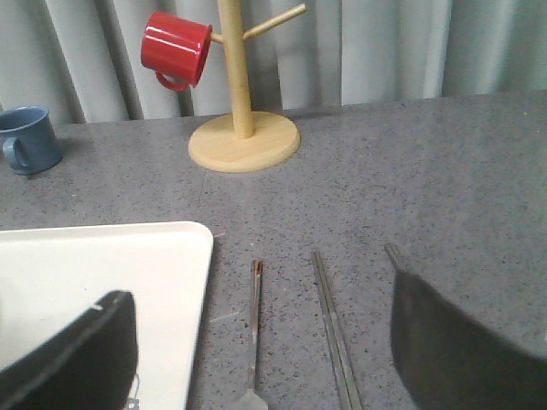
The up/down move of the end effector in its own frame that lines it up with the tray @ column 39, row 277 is 14.9 cm down.
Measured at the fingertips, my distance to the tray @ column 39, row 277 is 37.2 cm.
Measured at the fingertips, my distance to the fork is 21.9 cm.
